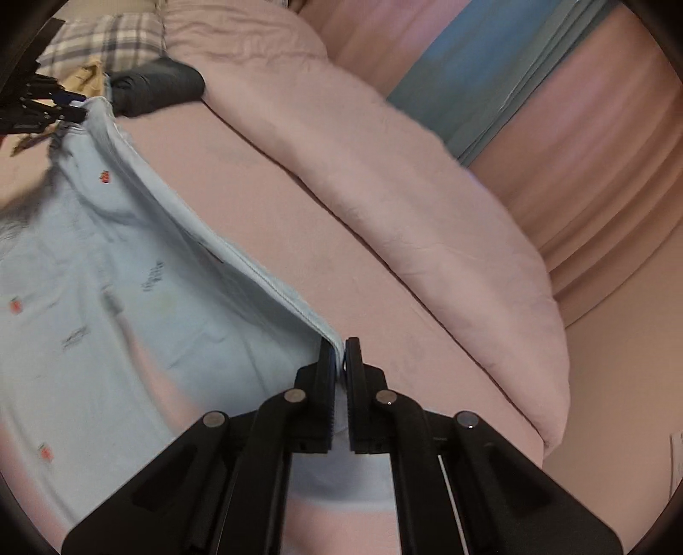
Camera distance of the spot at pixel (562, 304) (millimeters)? 911 mm
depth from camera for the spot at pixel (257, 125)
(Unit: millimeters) 433 mm
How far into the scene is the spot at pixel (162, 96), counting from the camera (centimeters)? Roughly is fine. 36 cm
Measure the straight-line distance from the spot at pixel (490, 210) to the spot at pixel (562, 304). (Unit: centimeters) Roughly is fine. 67 cm
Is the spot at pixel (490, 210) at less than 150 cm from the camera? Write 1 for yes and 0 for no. 1
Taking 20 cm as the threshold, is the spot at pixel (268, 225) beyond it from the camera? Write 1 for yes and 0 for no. 1
